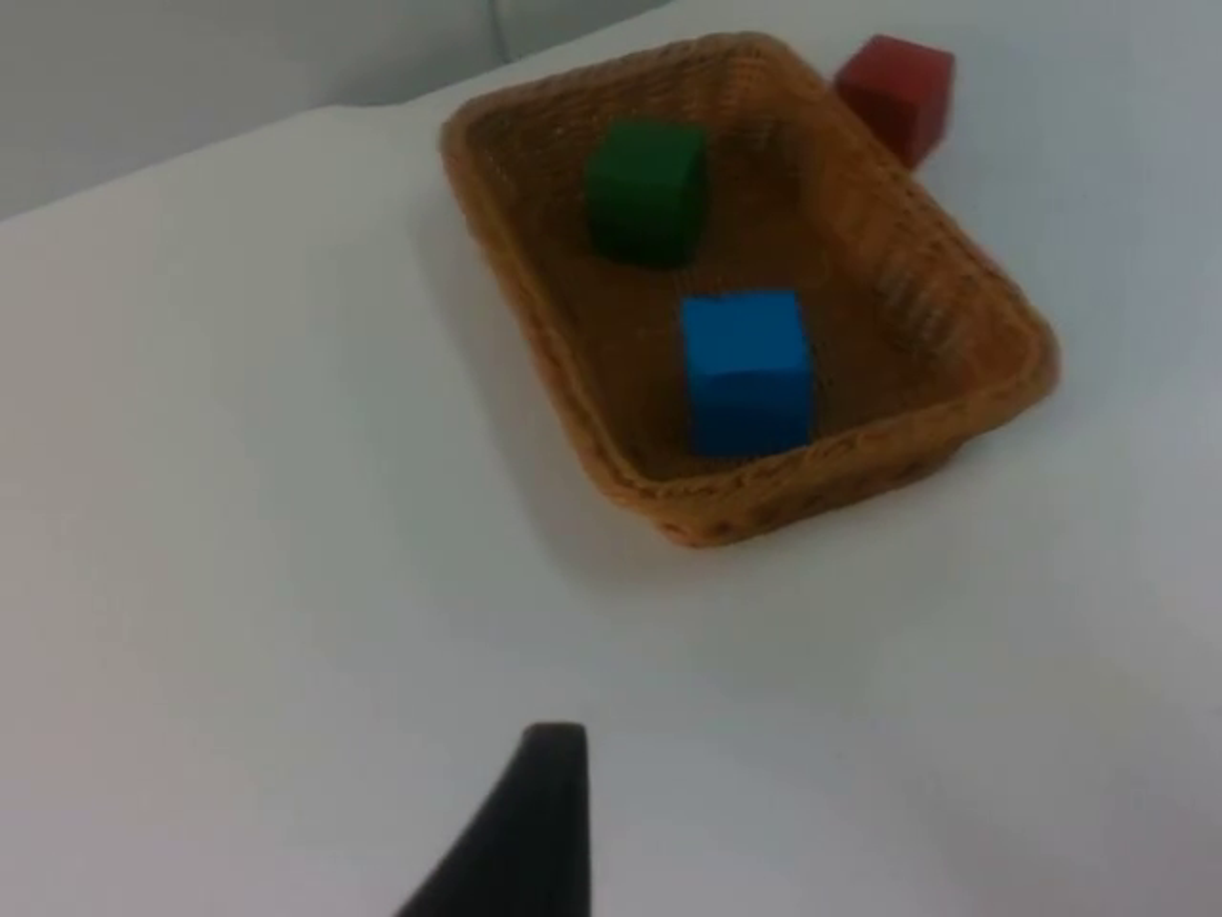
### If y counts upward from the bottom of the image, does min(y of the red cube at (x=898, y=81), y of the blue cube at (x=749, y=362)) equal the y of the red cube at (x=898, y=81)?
no

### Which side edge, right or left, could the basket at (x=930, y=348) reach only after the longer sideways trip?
left

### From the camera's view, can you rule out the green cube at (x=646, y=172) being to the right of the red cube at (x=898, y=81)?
yes

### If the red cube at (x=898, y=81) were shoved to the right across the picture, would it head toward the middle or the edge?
the edge

